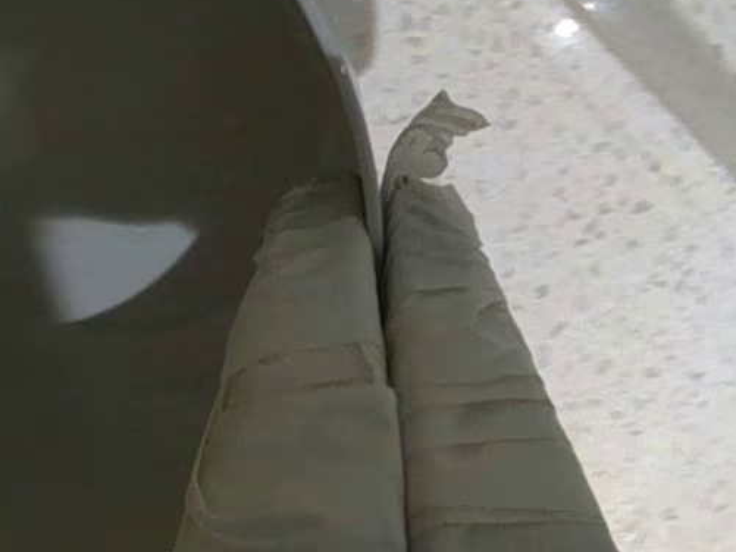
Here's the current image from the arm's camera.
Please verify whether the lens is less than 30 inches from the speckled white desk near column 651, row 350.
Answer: Yes.
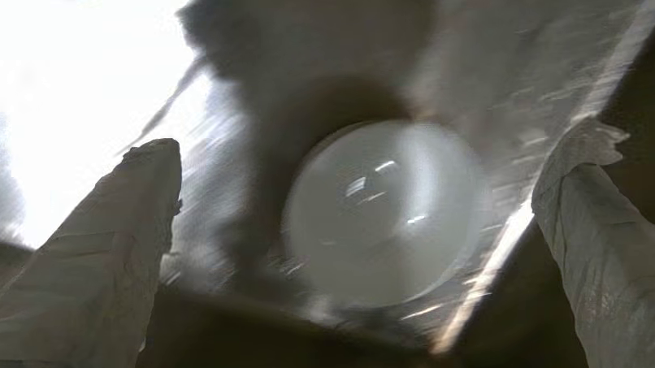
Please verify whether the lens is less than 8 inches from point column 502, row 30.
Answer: No.
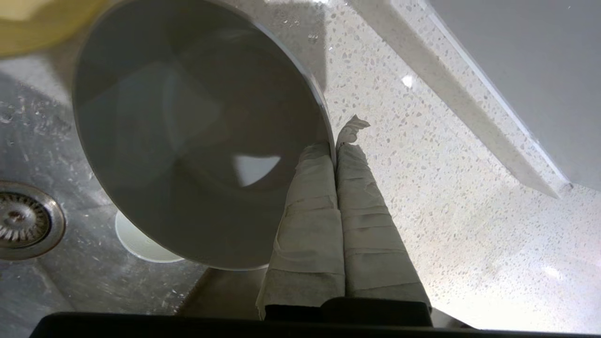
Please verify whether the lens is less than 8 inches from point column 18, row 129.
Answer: No.
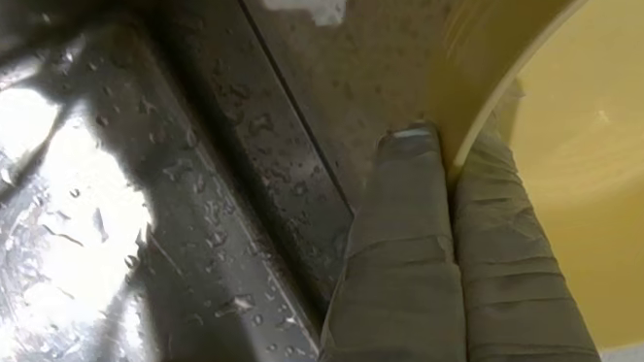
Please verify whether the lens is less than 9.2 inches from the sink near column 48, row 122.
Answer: No.
